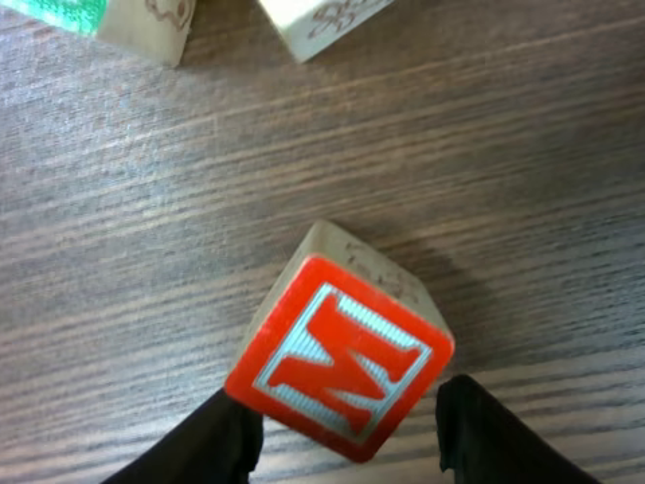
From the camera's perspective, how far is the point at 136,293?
105 millimetres

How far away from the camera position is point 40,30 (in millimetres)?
92

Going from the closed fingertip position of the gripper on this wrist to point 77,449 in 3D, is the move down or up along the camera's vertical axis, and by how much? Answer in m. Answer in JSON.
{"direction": "down", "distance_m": 0.019}

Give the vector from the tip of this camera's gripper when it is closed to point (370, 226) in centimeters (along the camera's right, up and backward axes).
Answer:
(0.4, 3.7, -0.3)

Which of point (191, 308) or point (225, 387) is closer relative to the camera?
point (225, 387)

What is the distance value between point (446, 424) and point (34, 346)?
9.8 centimetres

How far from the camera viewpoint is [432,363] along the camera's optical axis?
0.07 metres

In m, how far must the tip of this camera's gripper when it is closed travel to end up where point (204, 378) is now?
0.04

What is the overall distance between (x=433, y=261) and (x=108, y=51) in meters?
0.08

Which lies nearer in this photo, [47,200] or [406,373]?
[406,373]

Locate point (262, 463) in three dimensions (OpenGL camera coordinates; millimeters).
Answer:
(-15, -57, -114)

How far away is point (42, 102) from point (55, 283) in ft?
0.13

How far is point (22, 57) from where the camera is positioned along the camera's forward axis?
0.09m

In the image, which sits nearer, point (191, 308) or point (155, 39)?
point (155, 39)

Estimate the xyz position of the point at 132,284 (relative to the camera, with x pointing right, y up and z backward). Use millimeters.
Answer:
(-44, -10, -104)

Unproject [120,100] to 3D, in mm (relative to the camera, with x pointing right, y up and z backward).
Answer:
(-42, 30, -95)

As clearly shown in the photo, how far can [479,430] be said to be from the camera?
0.238 ft

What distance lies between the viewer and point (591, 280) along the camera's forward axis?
98 millimetres

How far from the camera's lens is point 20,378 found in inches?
4.39

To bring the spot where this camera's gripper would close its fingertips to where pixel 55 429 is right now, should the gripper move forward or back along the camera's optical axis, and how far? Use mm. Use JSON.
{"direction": "forward", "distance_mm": 20}

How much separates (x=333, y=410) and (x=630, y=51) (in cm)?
9.4

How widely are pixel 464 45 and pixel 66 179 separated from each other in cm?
9.0

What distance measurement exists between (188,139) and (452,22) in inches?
2.36

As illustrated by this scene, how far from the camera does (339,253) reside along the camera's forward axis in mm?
78

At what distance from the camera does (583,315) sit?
0.10 metres
